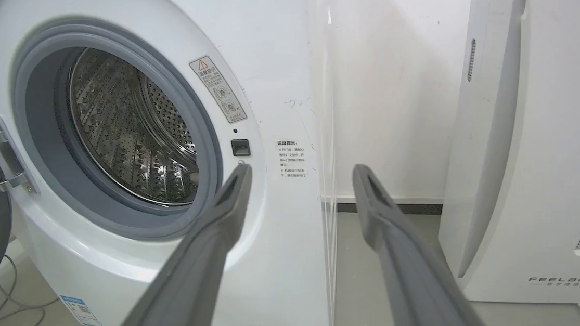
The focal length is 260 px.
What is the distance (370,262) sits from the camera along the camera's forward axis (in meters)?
0.743

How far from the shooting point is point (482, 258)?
509 millimetres

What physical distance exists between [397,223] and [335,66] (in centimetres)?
72.3

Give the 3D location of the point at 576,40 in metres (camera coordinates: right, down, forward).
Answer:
(0.388, -0.166, 0.312)

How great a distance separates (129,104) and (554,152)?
92.0 cm

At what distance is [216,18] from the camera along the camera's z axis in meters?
0.246

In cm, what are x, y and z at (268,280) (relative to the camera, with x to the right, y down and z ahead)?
(-3.3, 18.1, 40.1)

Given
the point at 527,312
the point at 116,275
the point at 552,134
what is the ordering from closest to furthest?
the point at 552,134, the point at 116,275, the point at 527,312

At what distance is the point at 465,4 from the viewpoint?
59.8 cm

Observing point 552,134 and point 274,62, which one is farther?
point 552,134

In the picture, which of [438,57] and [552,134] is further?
[438,57]

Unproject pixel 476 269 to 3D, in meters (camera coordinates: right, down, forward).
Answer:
(0.398, 0.227, 0.530)

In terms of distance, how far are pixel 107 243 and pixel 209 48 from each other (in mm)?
419

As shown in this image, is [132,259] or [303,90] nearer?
[303,90]

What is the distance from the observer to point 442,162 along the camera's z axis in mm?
793

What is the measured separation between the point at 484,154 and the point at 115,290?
0.748 meters

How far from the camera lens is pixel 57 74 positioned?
393 millimetres

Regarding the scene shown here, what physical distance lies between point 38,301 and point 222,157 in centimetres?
85.9

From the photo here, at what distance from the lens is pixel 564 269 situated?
48.1cm

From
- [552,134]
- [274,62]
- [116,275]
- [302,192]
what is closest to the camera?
[274,62]

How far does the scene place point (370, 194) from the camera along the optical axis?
0.313ft

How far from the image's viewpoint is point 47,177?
0.427 metres

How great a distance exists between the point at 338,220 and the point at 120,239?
67.8 centimetres
